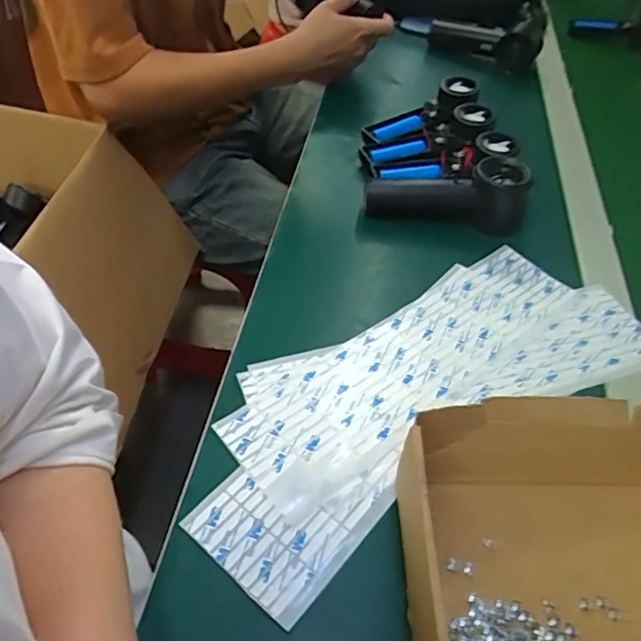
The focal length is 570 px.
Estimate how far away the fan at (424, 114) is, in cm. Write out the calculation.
Edges: (367, 143), (472, 79)
True size: about 14.5 cm
Size in the image = sqrt((472 - 367)^2 + (143 - 79)^2) = 123 px
Depth = focal length * true size / size in the image = 570 * 14.5 / 123 = 67.2 cm
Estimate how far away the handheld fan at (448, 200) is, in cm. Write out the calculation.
Edges: (366, 182), (527, 207)
True size: about 16.4 cm
Size in the image = sqrt((527 - 366)^2 + (207 - 182)^2) = 163 px
Depth = focal length * true size / size in the image = 570 * 16.4 / 163 = 57.3 cm
